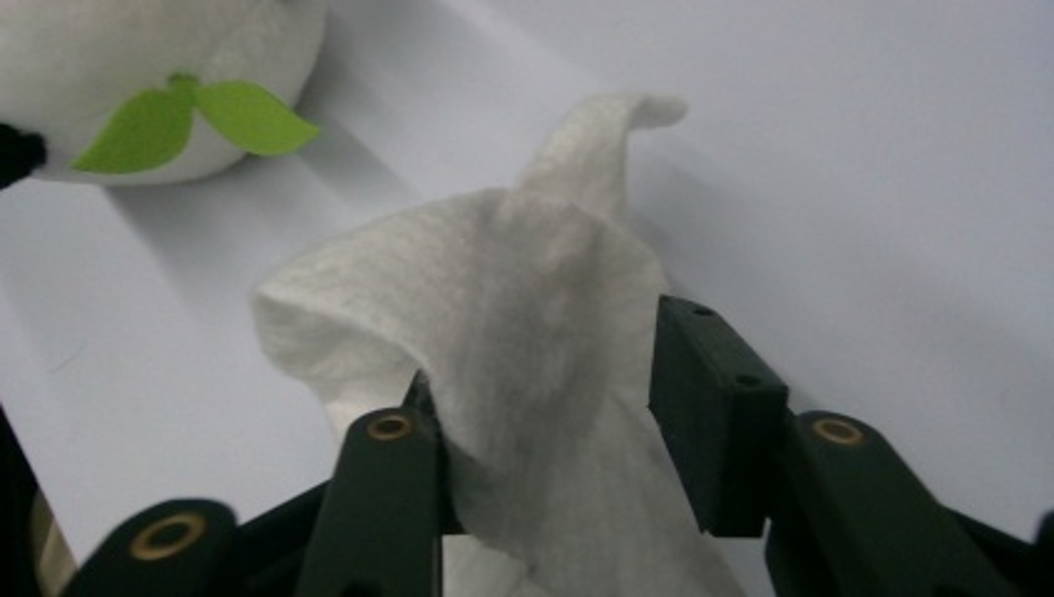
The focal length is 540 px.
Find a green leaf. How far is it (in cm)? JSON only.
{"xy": [187, 118], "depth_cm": 15.1}
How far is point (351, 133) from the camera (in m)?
0.191
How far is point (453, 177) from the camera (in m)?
0.174
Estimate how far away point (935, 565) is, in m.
0.045
